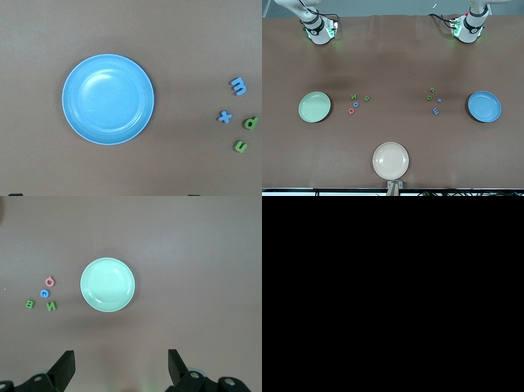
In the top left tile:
How far away does the spot at (107,113) sit from the point where this was shot in mm? Tell me briefly.
Depth: 623 mm.
i need the depth for the blue plate near (108,100)
Give it in mm. Tell me briefly.
Its depth is about 620 mm.
Camera distance of the spot at (232,137) in mm? Tell me briefly.
Approximately 650 mm.
